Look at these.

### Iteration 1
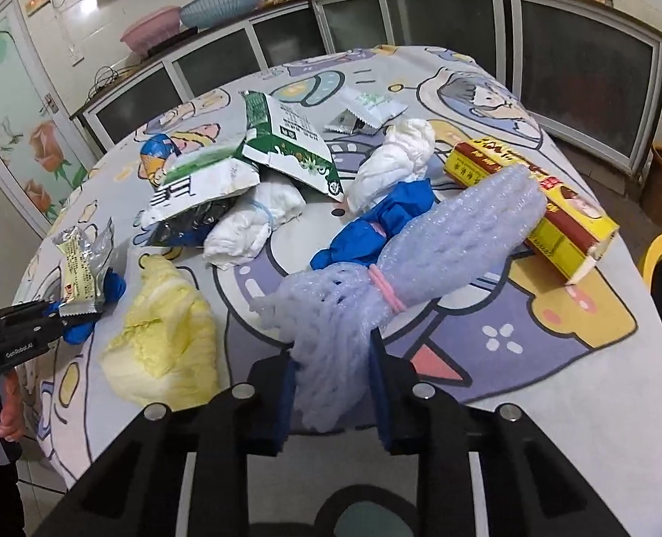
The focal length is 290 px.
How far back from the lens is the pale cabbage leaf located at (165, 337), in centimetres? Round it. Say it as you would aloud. Sixteen centimetres
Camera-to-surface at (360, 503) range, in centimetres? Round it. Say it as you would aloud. Nine centimetres

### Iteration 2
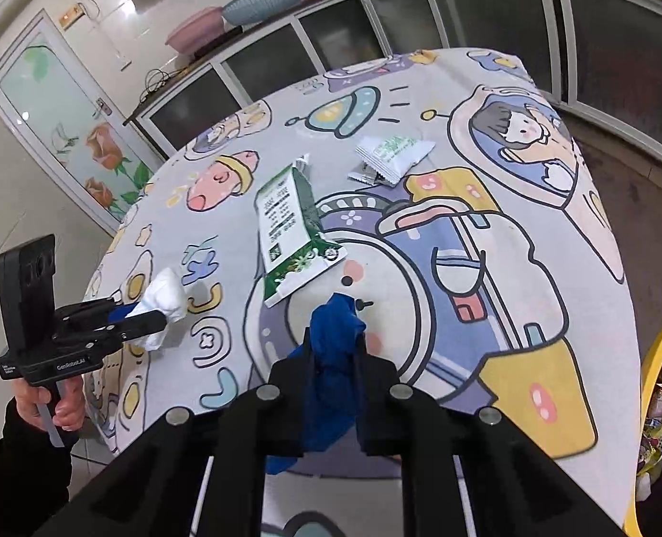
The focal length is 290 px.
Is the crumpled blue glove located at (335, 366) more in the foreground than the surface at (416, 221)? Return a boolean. True
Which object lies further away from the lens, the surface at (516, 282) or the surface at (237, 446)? The surface at (516, 282)
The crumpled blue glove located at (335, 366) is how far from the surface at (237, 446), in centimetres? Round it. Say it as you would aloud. Six centimetres
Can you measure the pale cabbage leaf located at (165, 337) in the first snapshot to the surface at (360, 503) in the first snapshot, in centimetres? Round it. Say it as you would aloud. Fourteen centimetres
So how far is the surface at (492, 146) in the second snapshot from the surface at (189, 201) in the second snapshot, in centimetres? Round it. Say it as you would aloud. Forty-six centimetres
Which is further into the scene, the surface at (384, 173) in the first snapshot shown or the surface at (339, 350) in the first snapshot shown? The surface at (384, 173) in the first snapshot shown
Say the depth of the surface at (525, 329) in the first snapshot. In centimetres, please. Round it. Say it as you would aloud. Thirteen centimetres
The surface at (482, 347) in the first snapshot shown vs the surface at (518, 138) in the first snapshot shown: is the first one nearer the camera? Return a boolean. True
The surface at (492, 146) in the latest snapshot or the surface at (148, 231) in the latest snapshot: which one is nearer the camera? The surface at (492, 146) in the latest snapshot
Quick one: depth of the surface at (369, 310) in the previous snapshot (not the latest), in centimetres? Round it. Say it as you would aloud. Twelve centimetres
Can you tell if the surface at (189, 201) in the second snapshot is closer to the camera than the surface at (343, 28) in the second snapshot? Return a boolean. True
